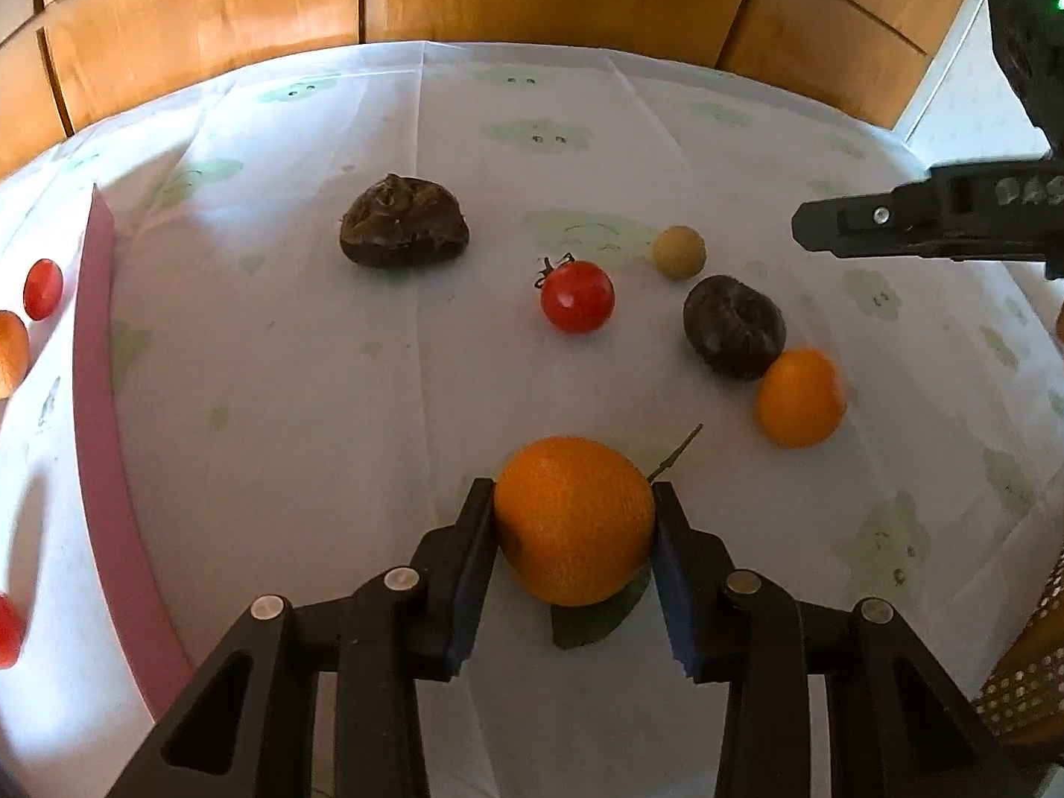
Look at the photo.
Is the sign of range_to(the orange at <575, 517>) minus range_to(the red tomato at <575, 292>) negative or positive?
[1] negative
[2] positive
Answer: 1
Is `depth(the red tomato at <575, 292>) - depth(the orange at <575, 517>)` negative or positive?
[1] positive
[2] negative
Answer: 1
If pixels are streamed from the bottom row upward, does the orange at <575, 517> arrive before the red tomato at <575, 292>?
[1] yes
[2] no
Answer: 1
